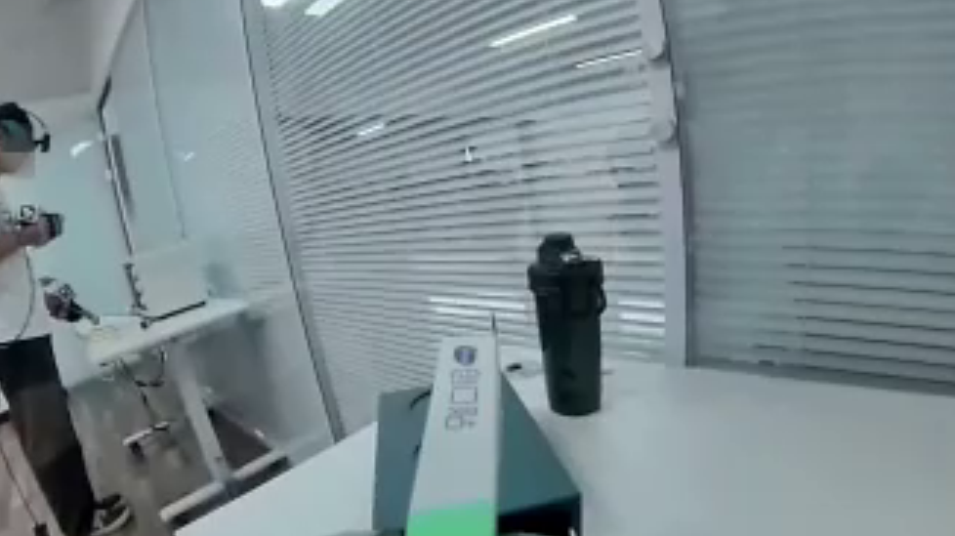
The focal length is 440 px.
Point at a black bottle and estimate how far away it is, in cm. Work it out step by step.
Position in the image: (563, 329)
Opposite edges: (561, 232), (577, 413)
Size in the image = √((577 − 561)² + (413 − 232)²) = 182 px
True size ≈ 21.8 cm
Depth = focal length × true size ÷ size in the image = 440 × 21.8 ÷ 182 = 52.7 cm
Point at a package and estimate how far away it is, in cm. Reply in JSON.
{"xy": [461, 455], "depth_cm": 12.3}
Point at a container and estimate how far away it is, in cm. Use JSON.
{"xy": [540, 473], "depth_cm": 32.2}
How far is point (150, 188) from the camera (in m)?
2.279
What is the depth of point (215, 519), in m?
0.421
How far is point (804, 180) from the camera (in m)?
0.424
